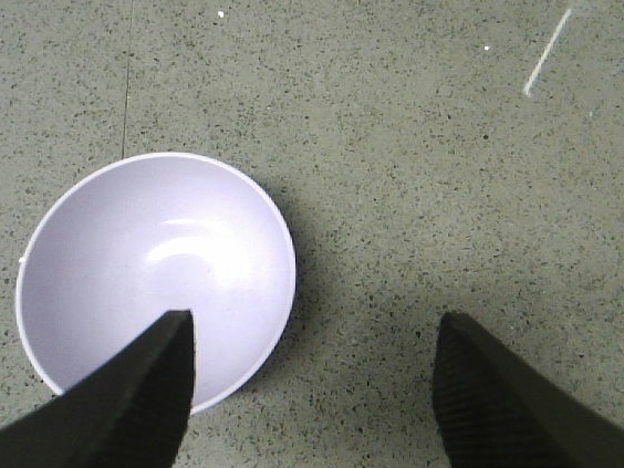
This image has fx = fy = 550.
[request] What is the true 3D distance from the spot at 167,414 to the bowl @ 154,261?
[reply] 22.7 cm
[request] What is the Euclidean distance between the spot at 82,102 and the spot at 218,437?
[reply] 23.4 cm
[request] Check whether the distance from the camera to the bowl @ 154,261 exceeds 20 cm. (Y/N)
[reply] Y
